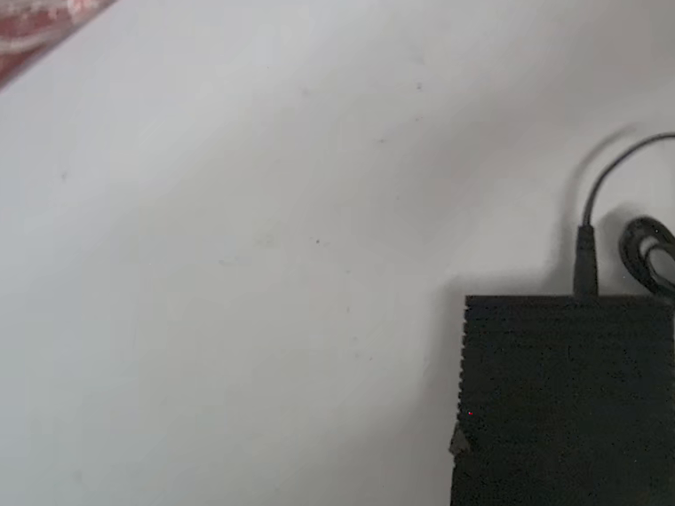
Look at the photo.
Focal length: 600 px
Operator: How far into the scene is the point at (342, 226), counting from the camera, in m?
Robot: 0.255
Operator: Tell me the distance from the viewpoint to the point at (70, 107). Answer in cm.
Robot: 36.1
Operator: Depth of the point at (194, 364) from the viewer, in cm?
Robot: 26.6
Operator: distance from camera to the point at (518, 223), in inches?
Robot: 8.6
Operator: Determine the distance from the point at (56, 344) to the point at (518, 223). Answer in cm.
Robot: 21.5
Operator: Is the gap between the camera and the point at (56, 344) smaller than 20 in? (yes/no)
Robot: Yes.
